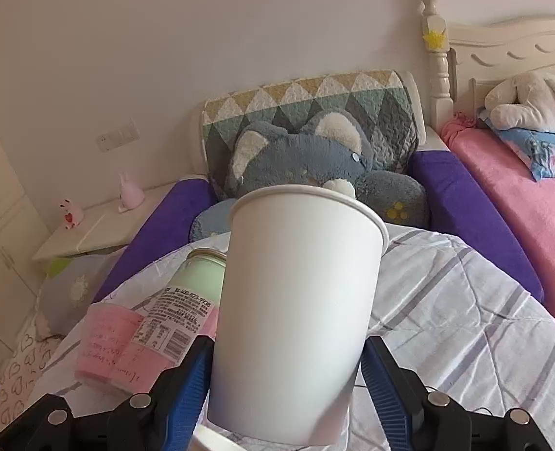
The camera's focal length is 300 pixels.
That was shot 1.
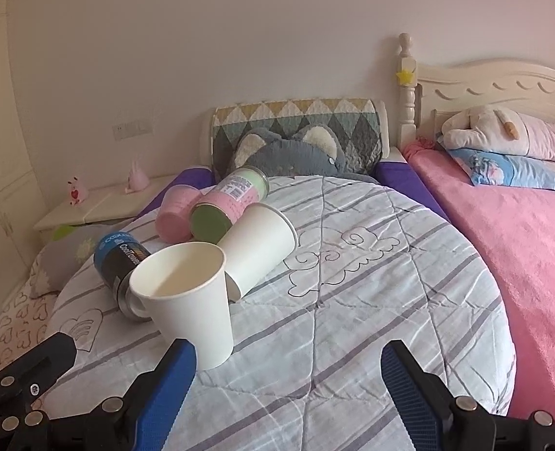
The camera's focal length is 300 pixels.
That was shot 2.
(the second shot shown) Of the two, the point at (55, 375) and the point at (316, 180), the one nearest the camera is the point at (55, 375).
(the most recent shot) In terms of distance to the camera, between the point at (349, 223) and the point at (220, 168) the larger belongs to the point at (220, 168).
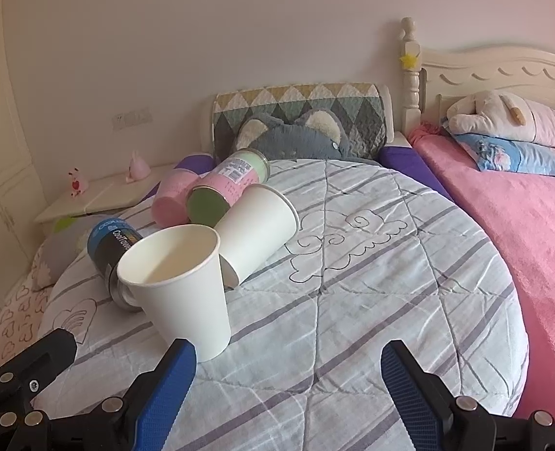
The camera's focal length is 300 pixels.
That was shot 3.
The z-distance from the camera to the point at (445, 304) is 21.9 cm.
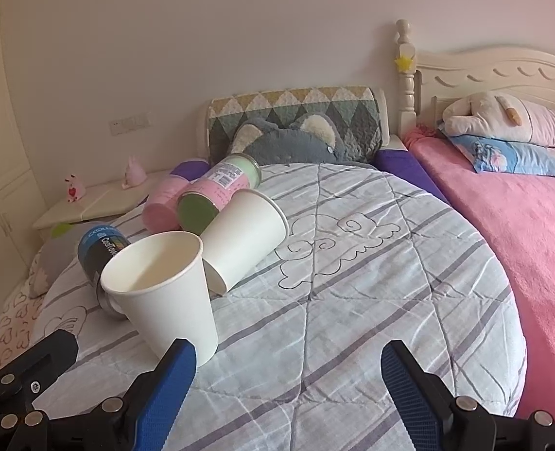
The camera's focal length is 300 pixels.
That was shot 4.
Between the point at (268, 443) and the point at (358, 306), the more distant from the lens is the point at (358, 306).
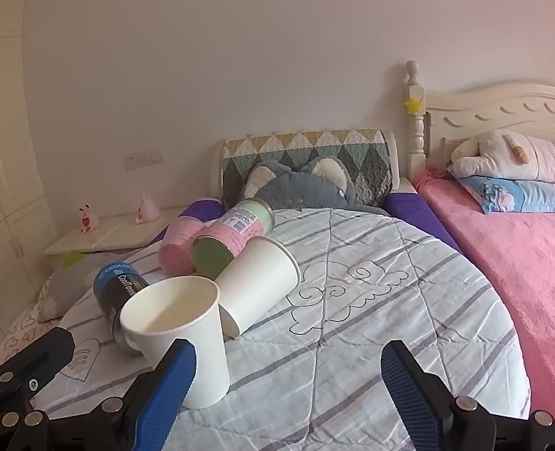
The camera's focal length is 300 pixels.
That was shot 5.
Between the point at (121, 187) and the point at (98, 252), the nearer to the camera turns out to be the point at (98, 252).
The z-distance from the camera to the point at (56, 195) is 161.8 cm.
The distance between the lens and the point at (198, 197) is 146.2 cm.
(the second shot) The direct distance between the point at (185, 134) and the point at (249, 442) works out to 140.2 cm.
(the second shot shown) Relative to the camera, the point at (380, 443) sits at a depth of 14.6 cm.
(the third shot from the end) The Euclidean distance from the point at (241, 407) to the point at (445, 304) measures 18.3 cm.
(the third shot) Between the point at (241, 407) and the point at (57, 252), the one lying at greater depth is the point at (57, 252).
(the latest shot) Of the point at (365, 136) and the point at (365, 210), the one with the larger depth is the point at (365, 136).
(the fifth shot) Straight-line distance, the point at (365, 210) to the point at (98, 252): 118.3 cm.
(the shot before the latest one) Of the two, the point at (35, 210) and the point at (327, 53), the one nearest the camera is the point at (327, 53).
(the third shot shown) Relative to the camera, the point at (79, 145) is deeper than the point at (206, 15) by 38.5 cm.
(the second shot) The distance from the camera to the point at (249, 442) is 16.0 cm.
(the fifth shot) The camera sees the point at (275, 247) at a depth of 29.6 cm.
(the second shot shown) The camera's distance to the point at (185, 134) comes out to 136.1 cm.
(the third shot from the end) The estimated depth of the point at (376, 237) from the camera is 31.7 cm.
